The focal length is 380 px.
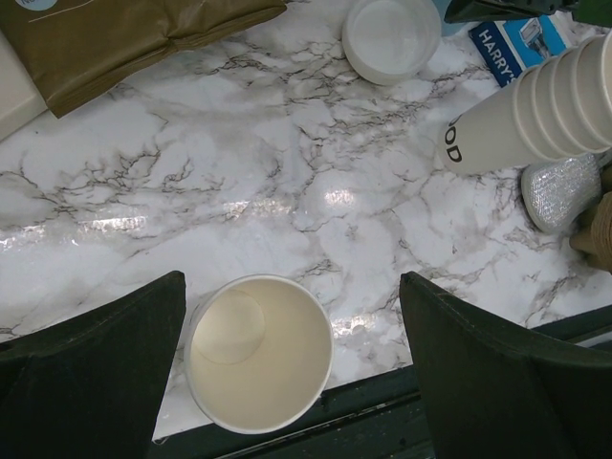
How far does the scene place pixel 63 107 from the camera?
0.824 feet

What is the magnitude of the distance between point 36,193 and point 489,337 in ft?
1.009

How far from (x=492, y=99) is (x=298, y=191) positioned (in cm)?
19.9

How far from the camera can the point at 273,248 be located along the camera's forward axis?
336 mm

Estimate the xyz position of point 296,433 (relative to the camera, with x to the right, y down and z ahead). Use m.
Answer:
(-0.010, 0.179, 0.334)

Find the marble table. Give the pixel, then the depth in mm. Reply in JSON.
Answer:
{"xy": [288, 172], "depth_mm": 348}

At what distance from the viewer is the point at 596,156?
0.513 m

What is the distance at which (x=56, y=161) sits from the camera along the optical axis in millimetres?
277

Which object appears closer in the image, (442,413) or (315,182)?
(442,413)

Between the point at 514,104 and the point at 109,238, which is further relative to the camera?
the point at 514,104

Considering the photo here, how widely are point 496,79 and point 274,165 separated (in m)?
0.324

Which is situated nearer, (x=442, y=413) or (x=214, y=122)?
(x=442, y=413)

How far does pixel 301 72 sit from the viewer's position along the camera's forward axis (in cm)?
36.3

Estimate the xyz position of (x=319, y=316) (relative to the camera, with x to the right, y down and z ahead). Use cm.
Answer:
(0.7, 5.1, 23.3)

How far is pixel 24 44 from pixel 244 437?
332 millimetres

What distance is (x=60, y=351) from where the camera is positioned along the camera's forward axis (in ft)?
0.244

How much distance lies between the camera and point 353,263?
0.366 m

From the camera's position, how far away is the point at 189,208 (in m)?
0.311
